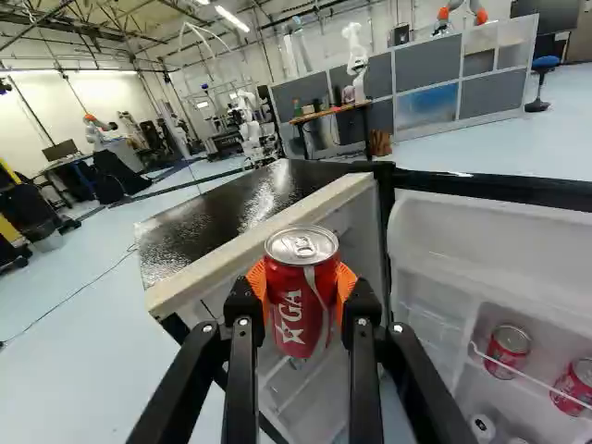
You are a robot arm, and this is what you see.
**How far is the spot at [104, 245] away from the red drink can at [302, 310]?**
3.48 m.

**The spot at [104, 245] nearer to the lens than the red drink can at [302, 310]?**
No.

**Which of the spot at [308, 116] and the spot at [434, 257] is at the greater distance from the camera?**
The spot at [308, 116].

